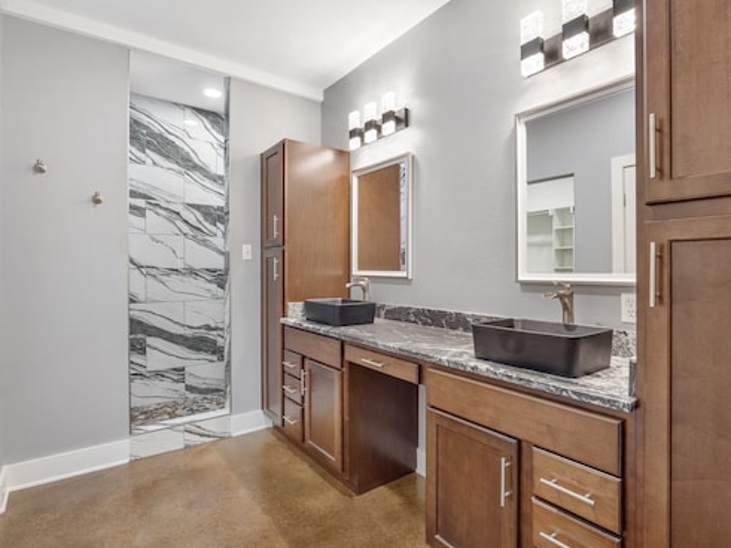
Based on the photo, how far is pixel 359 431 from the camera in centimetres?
236

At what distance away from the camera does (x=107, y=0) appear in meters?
2.46

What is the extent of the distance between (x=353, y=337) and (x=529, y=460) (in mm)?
1069

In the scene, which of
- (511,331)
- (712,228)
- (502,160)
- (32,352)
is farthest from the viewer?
(32,352)

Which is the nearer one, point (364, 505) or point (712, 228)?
point (712, 228)

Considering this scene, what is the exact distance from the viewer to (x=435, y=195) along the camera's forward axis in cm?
252

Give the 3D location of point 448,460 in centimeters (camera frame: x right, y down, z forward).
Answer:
(32, 71, 164)

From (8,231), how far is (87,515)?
159cm

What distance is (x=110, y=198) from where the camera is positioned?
9.05 ft

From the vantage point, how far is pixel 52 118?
101 inches

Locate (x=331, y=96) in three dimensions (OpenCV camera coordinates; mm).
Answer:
(-274, -1448, 3507)

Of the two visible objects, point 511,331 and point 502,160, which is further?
point 502,160

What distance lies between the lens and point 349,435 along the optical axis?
7.66 ft

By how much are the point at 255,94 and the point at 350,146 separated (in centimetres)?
86

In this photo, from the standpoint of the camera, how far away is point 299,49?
2.98 meters

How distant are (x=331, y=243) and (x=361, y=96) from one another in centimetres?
110

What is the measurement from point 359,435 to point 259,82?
2629mm

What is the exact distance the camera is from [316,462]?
2646 millimetres

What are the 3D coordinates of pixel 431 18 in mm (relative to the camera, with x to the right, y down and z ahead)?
(390, -1508, 2533)

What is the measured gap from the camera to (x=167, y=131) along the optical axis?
377 centimetres

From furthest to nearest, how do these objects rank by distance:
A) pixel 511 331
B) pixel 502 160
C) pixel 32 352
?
pixel 32 352 → pixel 502 160 → pixel 511 331

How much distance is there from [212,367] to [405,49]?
3111mm

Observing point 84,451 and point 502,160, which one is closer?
point 502,160
